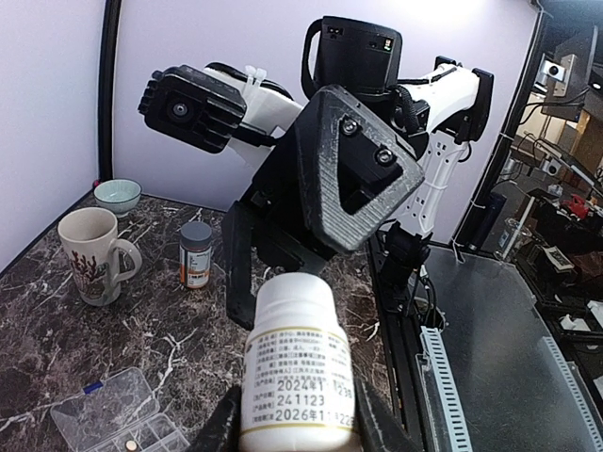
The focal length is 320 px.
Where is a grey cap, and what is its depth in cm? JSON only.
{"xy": [195, 233], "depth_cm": 49.5}
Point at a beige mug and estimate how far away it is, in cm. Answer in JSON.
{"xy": [90, 242], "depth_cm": 37.7}
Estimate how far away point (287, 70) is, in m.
0.660
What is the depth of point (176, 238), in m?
0.646
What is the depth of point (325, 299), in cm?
10.4
